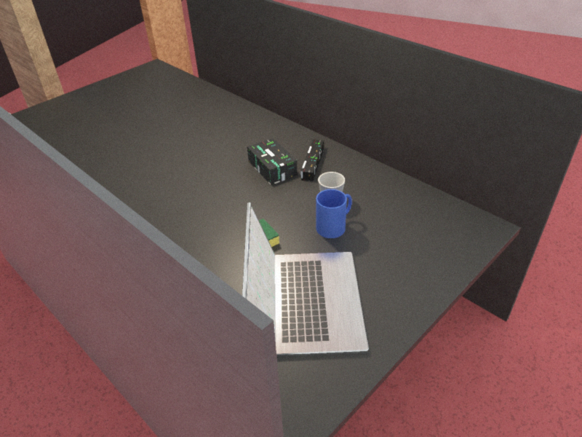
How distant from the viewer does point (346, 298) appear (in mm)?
1288

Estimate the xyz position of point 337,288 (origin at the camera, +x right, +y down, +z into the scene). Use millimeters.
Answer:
(122, 180, 1315)

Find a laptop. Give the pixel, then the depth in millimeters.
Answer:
(304, 296), 1295 millimeters

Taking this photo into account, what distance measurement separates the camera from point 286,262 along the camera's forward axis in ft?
4.561

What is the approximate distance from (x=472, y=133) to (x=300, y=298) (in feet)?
2.866

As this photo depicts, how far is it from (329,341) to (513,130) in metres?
0.929

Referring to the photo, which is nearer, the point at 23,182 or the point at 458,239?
the point at 23,182

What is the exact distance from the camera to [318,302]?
4.200ft

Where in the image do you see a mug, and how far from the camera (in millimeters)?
[332, 217], 1424 millimeters

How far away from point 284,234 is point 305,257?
123 mm

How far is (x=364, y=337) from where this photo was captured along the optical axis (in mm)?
1196

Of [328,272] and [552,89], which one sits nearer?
[328,272]

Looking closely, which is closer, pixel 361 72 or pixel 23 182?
pixel 23 182

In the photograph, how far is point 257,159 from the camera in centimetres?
170.6

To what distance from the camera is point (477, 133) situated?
1.698 metres

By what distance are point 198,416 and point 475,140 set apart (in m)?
1.241

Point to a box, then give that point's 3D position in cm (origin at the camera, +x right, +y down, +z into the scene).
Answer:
(272, 161), at (-6.1, -18.9, 167.5)

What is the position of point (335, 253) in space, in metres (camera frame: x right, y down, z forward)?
(0.125, 0.096, 1.412)

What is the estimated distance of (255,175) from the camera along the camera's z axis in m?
1.725

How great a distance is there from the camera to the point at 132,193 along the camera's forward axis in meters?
1.669
